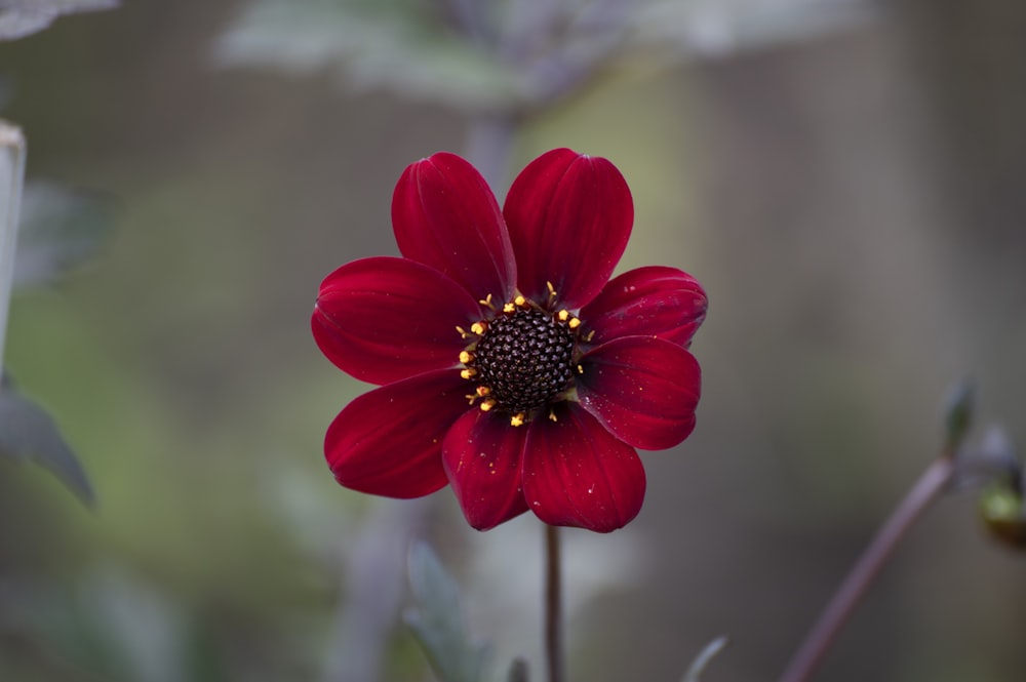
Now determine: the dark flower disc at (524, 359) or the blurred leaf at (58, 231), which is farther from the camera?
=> the blurred leaf
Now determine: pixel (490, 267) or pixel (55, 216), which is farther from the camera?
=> pixel (55, 216)
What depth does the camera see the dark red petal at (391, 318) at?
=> 9.5 inches
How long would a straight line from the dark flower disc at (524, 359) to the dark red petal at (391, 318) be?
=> 1.0 inches
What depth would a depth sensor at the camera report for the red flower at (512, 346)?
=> 10.1 inches
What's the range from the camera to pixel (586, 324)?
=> 9.9 inches
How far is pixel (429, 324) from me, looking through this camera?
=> 9.8 inches
